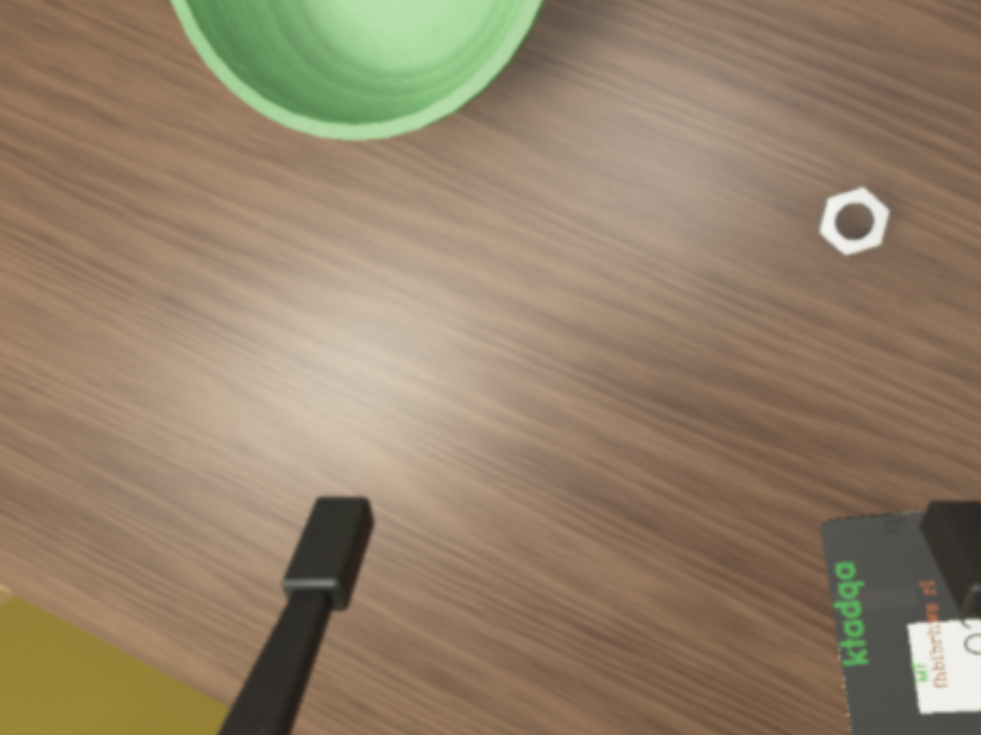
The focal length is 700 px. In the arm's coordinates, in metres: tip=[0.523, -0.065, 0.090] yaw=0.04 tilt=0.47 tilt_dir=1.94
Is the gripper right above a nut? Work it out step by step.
Nut: at (874, 221)
Spot straight below the gripper: (667, 410)
Offset right in the picture ≈ 0.045 m
Offset up in the picture ≈ 0.047 m
Picture right, in the arm's axes = (cos(yaw), sin(yaw)) = (cos(0.04), sin(0.04)) = (0.999, 0.040)
Picture up, in the arm's axes = (-sin(yaw), cos(yaw)) = (-0.040, 0.999)
Move = offset right × picture right + offset up × picture up = 0.045 × (0.999, 0.040) + 0.047 × (-0.040, 0.999) = (0.043, 0.049) m
New position = tip + move = (0.523, -0.065) + (0.043, 0.049) = (0.566, -0.016) m
Length of the move = √(0.043² + 0.049²) = 0.065 m
Lined up (within 0.02 m)? 0.065 ≥ 0.02, so no
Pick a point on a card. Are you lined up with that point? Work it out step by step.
Card: at (943, 669)
Spot straight below the gripper: (667, 410)
Offset right in the picture ≈ 0.068 m
Offset up in the picture ≈ -0.061 m
Picture right, in the arm's axes = (cos(yaw), sin(yaw)) = (cos(0.04), sin(0.04)) = (0.999, 0.040)
Picture up, in the arm's axes = (-sin(yaw), cos(yaw)) = (-0.040, 0.999)
Move = offset right × picture right + offset up × picture up = 0.068 × (0.999, 0.040) + (-0.061) × (-0.040, 0.999) = (0.070, -0.058) m
New position = tip + move = (0.523, -0.065) + (0.070, -0.058) = (0.593, -0.123) m
Length of the move = √(0.070² + (-0.058)²) = 0.091 m
Lined up (within 0.02 m)? 0.091 ≥ 0.02, so no
